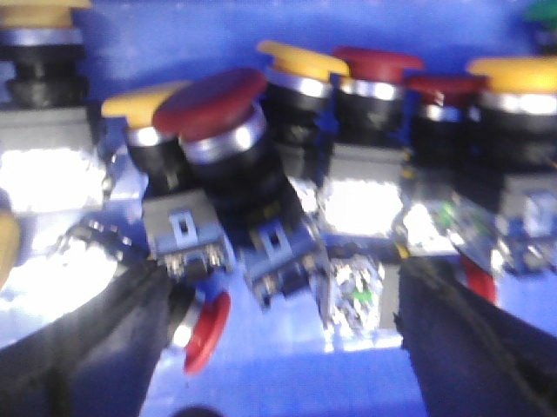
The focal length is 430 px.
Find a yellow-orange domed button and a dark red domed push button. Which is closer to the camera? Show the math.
Yellow-orange domed button: at (515, 74), depth: about 15.2 cm
Dark red domed push button: at (213, 104), depth: about 12.2 cm
Compare the depths: 12.2 < 15.2
Closer to the camera: dark red domed push button
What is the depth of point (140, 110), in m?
0.15
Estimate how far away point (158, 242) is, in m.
0.17
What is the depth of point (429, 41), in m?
0.20
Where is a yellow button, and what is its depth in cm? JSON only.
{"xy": [305, 62], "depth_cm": 16.2}
